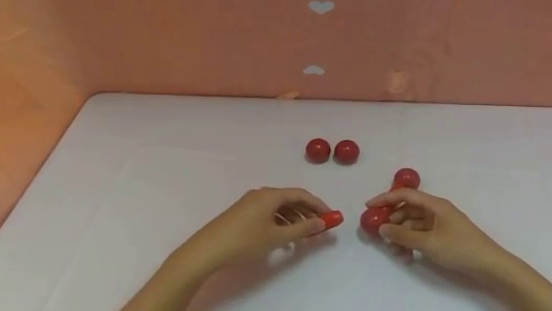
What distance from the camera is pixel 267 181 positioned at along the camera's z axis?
0.68m

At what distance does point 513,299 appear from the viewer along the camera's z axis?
48.8 centimetres

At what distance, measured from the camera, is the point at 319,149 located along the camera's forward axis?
2.276ft

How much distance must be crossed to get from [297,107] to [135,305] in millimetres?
395

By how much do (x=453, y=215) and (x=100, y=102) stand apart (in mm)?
571

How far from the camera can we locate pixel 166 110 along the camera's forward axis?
796 millimetres

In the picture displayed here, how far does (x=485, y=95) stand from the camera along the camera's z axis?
723 mm

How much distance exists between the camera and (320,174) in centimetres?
68.3

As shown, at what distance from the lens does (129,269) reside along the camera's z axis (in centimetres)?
61.9

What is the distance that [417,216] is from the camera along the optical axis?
60.5 centimetres

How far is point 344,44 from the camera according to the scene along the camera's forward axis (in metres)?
0.64

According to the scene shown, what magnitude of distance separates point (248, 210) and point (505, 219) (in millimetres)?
317

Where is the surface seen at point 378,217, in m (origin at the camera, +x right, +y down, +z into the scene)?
(0.121, 0.081, 0.599)

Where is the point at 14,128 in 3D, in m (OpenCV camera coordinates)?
(-0.329, -0.043, 0.687)

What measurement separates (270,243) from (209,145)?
0.756ft

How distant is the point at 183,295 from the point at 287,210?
154 millimetres

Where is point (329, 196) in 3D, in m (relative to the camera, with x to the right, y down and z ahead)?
(0.069, 0.057, 0.654)
